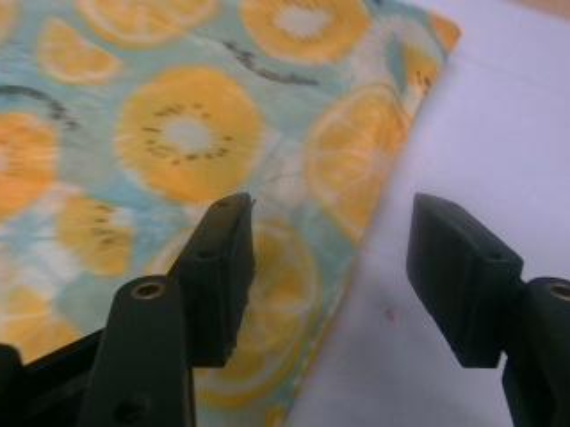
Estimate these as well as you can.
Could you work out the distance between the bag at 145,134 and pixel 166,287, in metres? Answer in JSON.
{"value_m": 0.073}

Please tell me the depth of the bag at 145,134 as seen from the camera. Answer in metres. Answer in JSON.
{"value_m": 0.127}

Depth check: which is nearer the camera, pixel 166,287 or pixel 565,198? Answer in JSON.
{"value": "pixel 166,287"}

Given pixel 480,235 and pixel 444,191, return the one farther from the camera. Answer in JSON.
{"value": "pixel 444,191"}

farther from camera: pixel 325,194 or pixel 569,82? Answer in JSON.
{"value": "pixel 569,82"}

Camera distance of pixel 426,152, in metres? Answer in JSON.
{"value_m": 0.139}

